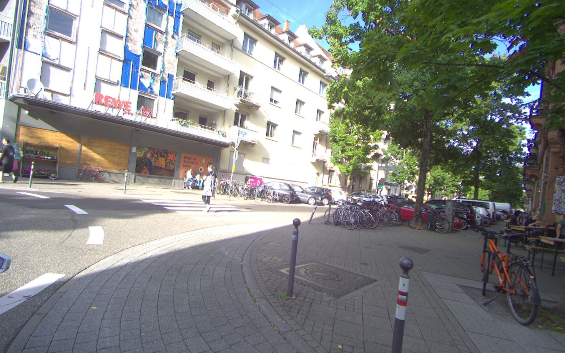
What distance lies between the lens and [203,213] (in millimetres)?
10659

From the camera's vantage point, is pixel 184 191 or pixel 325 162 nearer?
pixel 184 191

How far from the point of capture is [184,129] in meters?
20.0

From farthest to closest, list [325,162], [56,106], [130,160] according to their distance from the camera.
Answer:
[325,162] > [130,160] > [56,106]

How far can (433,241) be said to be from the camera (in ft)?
32.2

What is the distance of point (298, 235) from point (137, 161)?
48.1 feet

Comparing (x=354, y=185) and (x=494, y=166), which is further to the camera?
(x=354, y=185)

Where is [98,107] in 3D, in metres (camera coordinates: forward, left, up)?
(16.84, 10.76, 4.31)

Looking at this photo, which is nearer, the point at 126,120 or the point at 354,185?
the point at 126,120

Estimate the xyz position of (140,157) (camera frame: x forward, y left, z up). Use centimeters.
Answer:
(1879, 929, 165)

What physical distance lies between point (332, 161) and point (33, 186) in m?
24.9

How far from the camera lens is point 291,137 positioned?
99.8ft

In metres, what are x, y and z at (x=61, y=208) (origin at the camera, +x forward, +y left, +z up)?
(7.81, 5.96, -0.63)

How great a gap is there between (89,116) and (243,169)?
41.8 ft

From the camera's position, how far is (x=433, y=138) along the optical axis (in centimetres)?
1561

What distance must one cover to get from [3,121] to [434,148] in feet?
72.1

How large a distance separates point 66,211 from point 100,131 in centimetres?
1130

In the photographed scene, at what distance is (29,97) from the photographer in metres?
12.9

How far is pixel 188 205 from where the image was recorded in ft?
39.6

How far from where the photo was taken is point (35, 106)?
44.0ft

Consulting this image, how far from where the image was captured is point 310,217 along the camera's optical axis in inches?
553

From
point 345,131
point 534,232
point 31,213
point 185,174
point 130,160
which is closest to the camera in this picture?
point 31,213

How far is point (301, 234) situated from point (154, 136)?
14.8 meters
